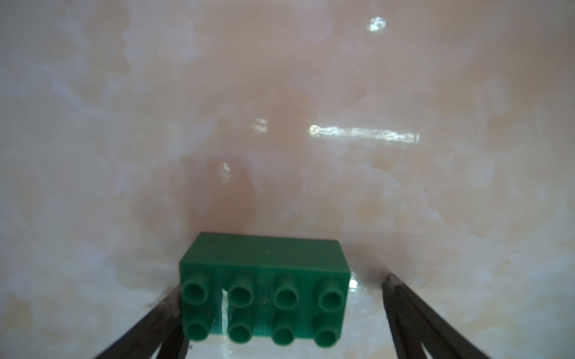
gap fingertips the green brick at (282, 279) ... 1.1 in
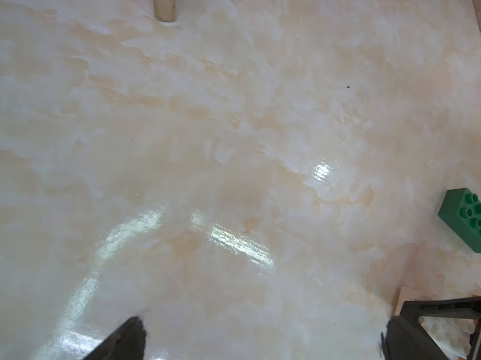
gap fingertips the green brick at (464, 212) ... 9.4 in
